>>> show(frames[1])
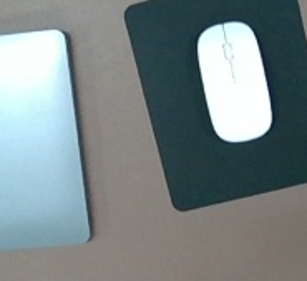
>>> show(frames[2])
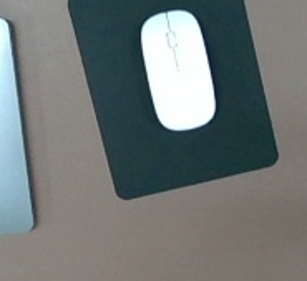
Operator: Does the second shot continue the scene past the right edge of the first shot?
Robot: Yes
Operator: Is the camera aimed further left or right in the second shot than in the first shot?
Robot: Right
